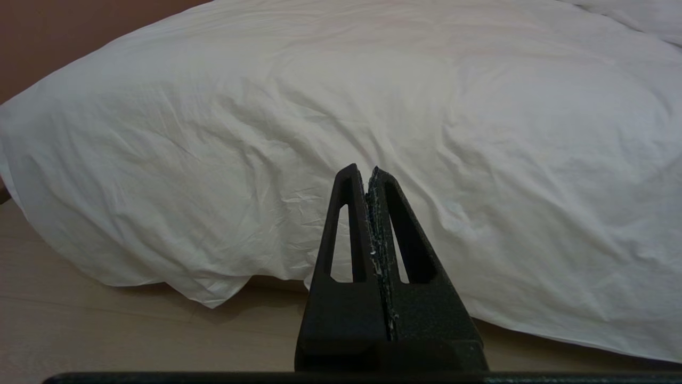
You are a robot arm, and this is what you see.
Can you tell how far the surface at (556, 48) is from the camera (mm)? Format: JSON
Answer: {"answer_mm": 712}
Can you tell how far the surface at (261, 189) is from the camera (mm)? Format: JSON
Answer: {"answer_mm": 589}
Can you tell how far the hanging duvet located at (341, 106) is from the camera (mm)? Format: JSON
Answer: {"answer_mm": 539}
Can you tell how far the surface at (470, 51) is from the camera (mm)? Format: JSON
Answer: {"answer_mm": 665}
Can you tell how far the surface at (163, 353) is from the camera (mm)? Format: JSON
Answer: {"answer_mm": 789}
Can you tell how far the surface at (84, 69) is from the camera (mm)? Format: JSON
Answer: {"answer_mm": 651}
